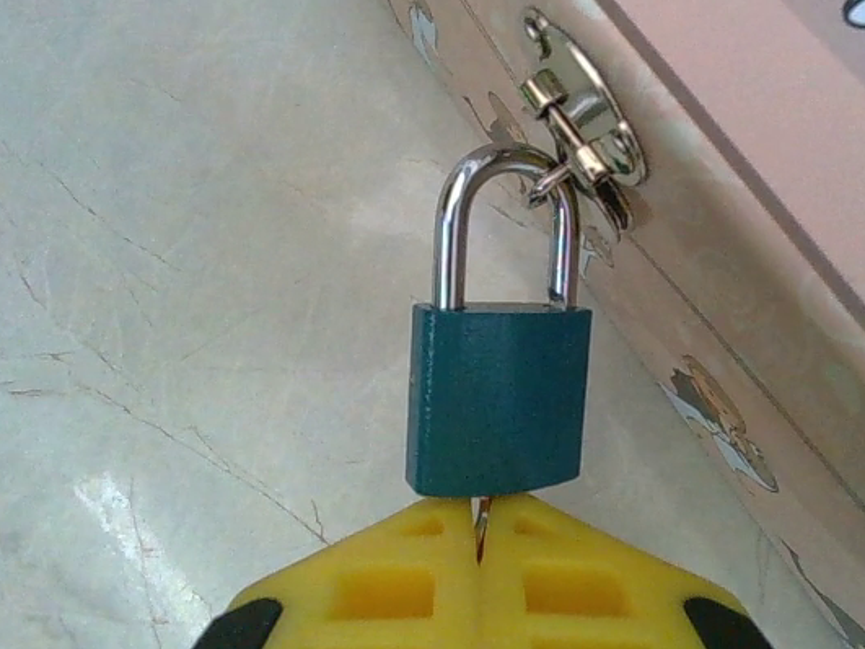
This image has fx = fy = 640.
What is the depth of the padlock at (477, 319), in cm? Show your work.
Real size ≈ 2.3 cm
Endpoints: (412, 317), (590, 325)
Apparent size = √((590 − 412)² + (325 − 317)²) = 178 px
Distance = focal length × real size / apparent size = 640 × 2.3 / 178 = 8.3 cm
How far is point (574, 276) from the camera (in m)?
0.09
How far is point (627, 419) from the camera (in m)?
0.13
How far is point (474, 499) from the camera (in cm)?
8.6
